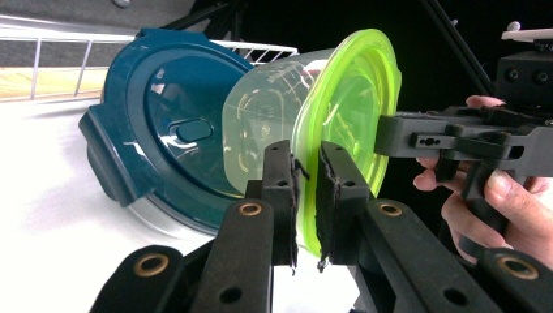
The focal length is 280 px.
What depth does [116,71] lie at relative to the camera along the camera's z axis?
0.483ft

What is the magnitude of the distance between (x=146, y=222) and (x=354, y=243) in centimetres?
15.2

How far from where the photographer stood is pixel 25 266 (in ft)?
0.462

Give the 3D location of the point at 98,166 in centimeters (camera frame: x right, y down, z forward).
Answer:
(-8.7, 0.5, 13.8)

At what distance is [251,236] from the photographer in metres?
0.061

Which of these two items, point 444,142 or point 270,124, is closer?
point 270,124

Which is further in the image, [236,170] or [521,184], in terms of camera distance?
[521,184]

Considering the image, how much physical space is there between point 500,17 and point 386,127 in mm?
989

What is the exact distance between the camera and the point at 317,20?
3.988ft

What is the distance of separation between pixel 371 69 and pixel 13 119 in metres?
0.211

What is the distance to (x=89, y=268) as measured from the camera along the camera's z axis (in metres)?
0.157

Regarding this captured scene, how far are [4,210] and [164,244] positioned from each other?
85 mm

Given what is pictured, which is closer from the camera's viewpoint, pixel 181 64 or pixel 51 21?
pixel 181 64

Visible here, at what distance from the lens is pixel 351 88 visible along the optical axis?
15.5cm

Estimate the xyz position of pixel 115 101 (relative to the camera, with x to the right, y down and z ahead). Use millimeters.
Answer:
(-80, -28, 140)

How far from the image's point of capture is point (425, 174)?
0.208m

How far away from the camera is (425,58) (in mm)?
994
